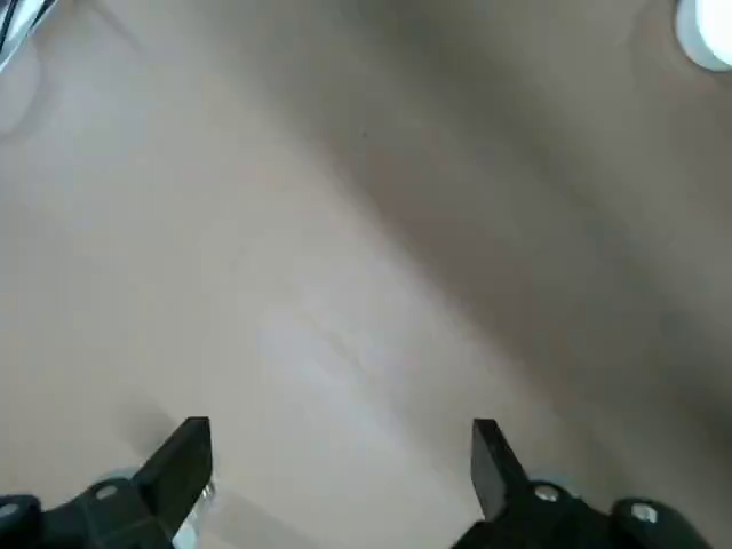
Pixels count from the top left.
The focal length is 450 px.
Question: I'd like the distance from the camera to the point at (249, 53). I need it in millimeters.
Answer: Depth: 442 millimeters.

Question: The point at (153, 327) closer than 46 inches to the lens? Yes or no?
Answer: yes

